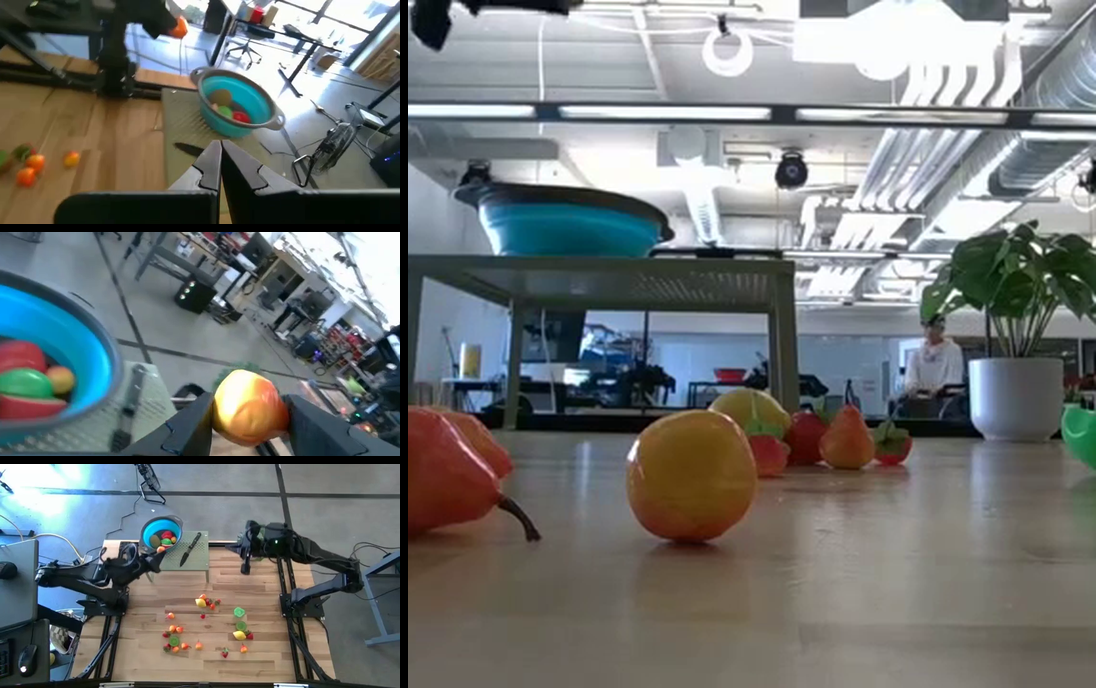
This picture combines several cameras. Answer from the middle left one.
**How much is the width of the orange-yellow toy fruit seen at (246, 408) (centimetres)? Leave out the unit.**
3.0

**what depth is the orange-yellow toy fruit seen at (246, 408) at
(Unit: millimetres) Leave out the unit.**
84

